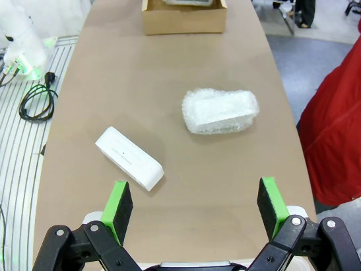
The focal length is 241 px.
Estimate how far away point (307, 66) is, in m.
1.900
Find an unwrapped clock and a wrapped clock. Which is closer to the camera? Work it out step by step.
Unwrapped clock: at (129, 157), depth ~ 41.7 cm
Wrapped clock: at (219, 111), depth ~ 46.2 cm
Depths: 41.7 < 46.2
Closer: unwrapped clock
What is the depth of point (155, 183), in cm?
43.9
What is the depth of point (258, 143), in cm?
51.8
